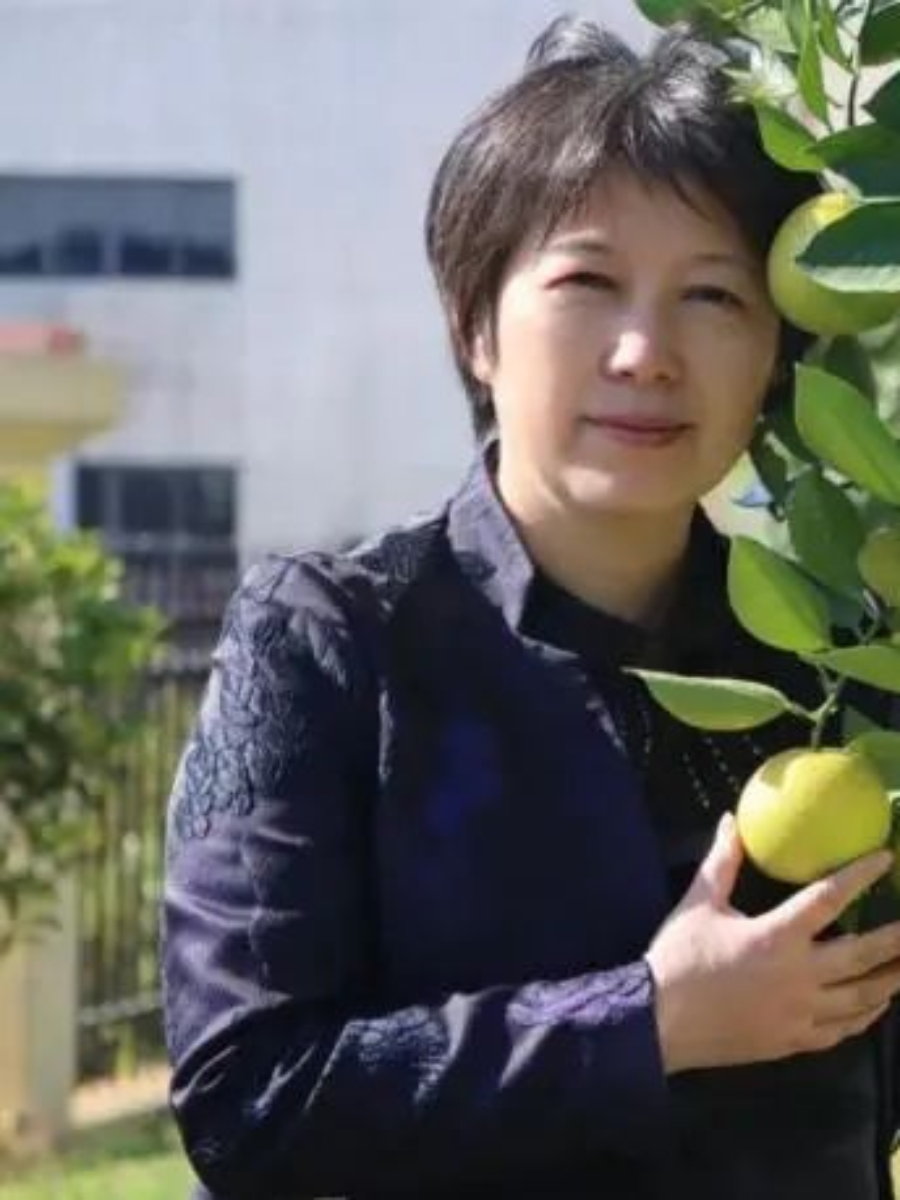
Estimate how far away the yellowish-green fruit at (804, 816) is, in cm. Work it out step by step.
Edge pixels: (734, 816), (892, 816)
True size ≈ 6.8 cm
Apparent size = 892 - 734 = 158 px
Focal length ≈ 5470 px
Depth = focal length × true size / apparent size = 5470 × 6.8 / 158 = 235.4 cm
